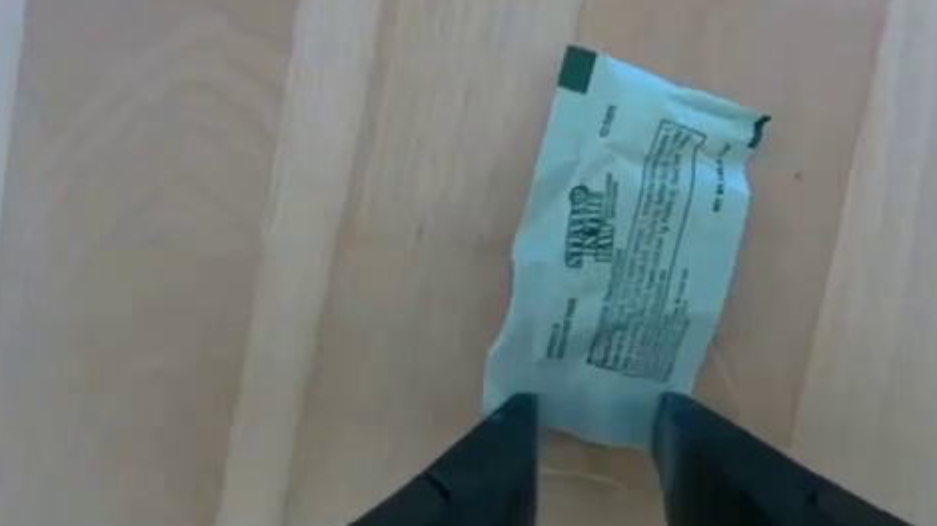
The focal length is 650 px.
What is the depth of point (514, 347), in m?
0.087
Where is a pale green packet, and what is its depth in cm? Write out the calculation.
Position in the image: (626, 247)
Edges: (576, 436), (670, 83)
Span in pixels = sqrt((670 - 576)^2 + (436 - 83)^2) = 365 px
Actual span ≈ 4.8 cm
Depth = focal length * actual span / span in pixels = 650 * 4.8 / 365 = 8.5 cm
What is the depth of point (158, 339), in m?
0.093
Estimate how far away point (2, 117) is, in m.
0.089
